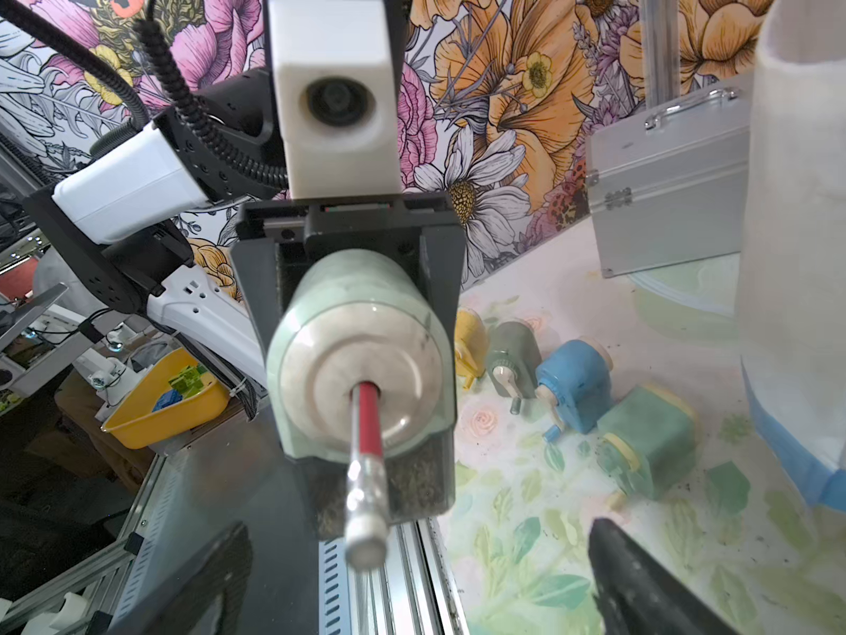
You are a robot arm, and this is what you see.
Sideways adjustment for the white bag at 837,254? Roughly is fine. Tell me briefly. From here, 19 cm to the right.
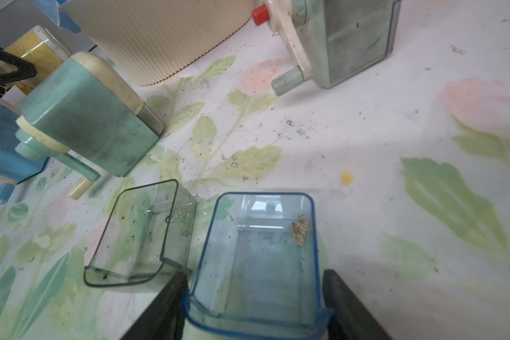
Sideways adjustment for the pale green sharpener at 86,114? Roughly is fine. Tell me briefly. From here, 12 cm to the left.
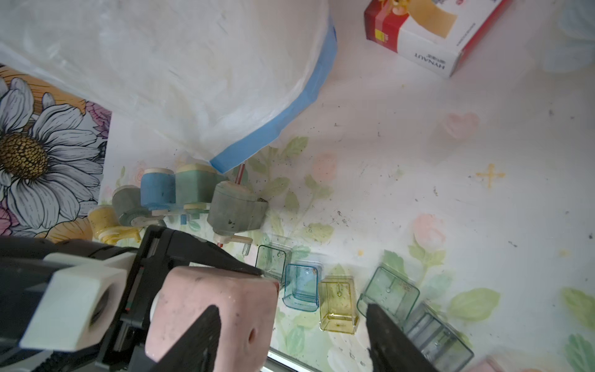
Sideways adjustment for the bandage box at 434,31? Roughly is fine. Tell me briefly. From here, 16 cm to the right.
